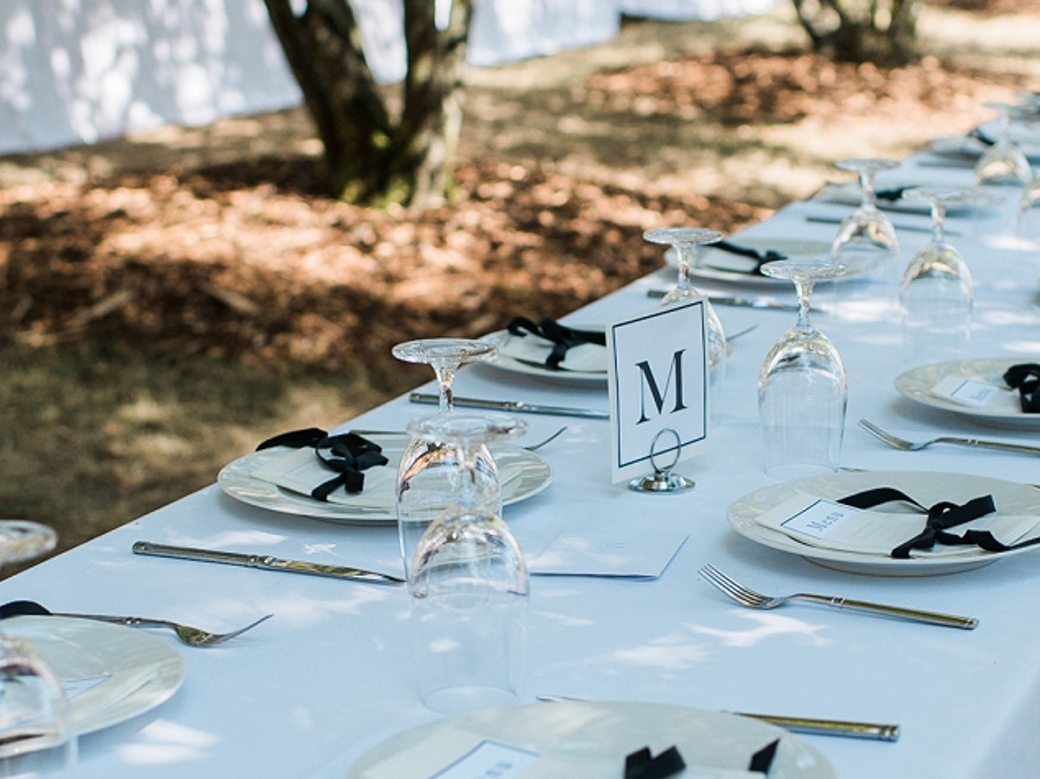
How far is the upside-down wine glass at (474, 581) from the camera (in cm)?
164.8
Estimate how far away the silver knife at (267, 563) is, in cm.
196.6
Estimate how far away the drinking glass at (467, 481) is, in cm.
171.7
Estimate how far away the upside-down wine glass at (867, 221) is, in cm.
309.0
